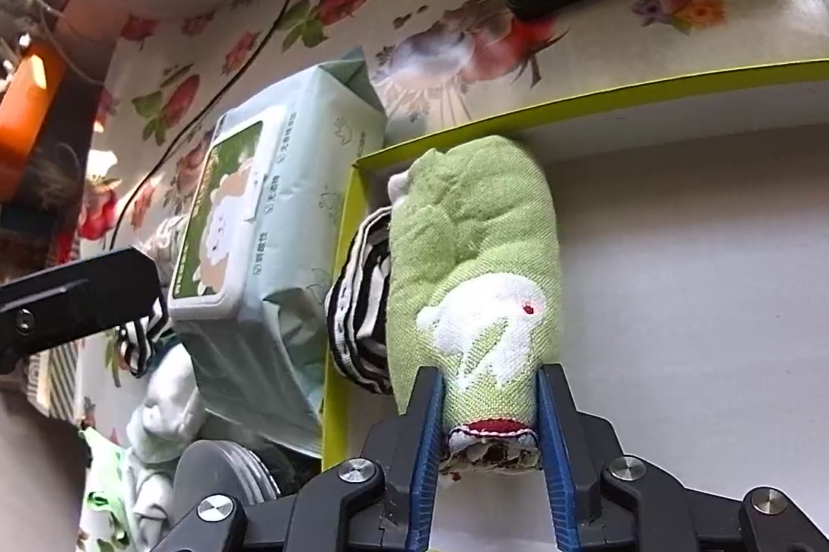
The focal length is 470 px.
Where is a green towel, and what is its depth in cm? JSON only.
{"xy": [475, 282], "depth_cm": 13.7}
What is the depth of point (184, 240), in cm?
18.8
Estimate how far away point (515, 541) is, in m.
0.147
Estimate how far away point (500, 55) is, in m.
0.221
